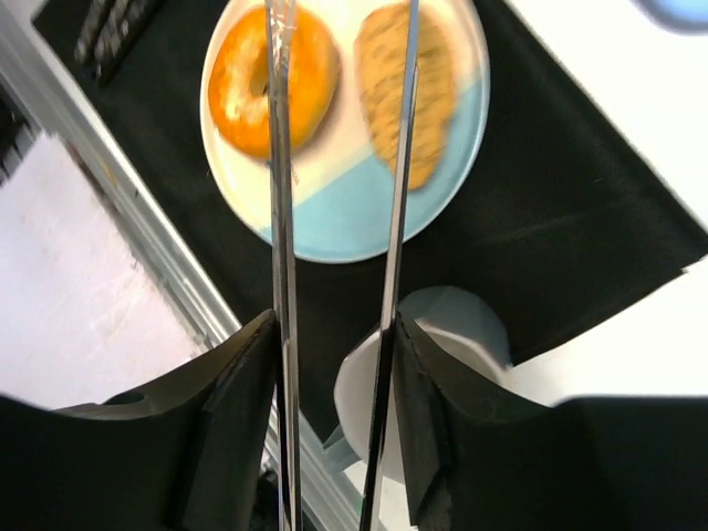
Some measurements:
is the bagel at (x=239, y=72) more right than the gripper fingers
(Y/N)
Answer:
N
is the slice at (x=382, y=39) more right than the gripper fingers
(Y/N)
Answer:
Y
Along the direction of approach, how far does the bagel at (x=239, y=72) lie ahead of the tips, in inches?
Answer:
Roughly 7.6 in ahead of the tips.
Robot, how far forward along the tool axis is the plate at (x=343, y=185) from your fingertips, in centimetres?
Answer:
Around 15.4 cm to go.
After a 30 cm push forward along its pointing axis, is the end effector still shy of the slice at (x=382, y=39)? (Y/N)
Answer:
N
